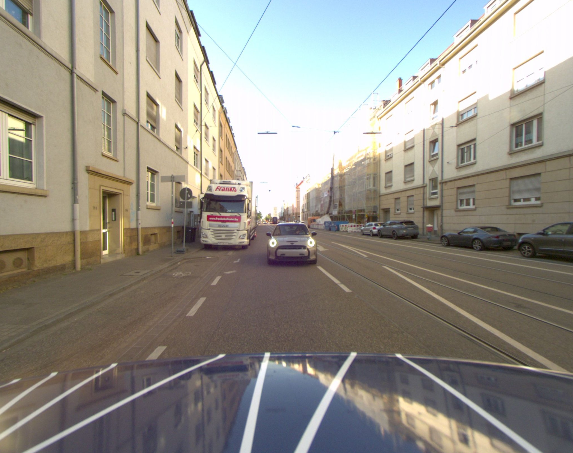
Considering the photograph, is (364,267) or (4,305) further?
(364,267)

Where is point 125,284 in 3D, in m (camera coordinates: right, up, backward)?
(-4.06, -1.45, -6.08)

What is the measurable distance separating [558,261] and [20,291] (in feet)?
57.5

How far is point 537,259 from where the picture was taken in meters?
11.4

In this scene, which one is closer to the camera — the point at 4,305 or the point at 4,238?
the point at 4,305

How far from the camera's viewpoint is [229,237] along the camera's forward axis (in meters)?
12.6

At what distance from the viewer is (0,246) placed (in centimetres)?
461

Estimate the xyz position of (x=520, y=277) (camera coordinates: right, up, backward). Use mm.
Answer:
(6350, -1410, -7536)

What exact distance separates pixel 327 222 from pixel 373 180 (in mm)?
11966

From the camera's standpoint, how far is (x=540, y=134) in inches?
596

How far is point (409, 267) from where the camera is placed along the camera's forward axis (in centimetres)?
879

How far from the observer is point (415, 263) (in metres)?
9.93

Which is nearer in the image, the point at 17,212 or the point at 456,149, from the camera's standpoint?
the point at 17,212

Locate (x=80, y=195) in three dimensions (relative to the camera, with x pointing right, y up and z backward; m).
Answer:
(-5.92, 0.88, -6.83)

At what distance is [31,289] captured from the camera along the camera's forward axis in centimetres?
523

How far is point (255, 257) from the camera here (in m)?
11.5

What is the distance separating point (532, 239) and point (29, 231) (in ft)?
55.3

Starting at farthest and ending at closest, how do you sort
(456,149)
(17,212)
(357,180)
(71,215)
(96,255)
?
1. (357,180)
2. (456,149)
3. (96,255)
4. (71,215)
5. (17,212)

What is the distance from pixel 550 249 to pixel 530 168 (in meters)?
6.85

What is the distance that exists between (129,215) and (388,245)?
1479 cm

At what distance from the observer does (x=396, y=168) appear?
95.8ft

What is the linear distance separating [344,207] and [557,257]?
33.9 m

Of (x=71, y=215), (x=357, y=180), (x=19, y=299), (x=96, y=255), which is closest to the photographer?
(x=19, y=299)
